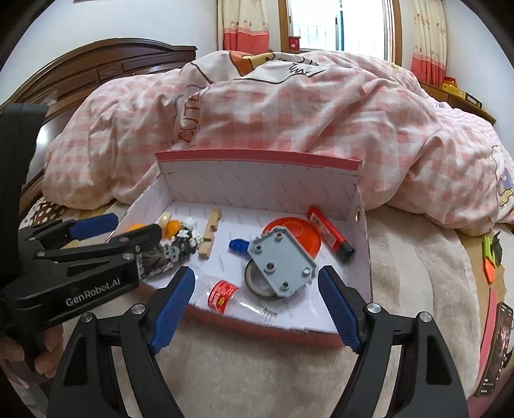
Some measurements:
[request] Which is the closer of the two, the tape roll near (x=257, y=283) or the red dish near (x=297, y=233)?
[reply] tape roll
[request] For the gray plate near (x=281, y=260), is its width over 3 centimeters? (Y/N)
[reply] Y
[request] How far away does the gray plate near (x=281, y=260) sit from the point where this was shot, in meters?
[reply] 0.182
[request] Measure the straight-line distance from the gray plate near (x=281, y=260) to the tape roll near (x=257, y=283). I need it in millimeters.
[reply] 31
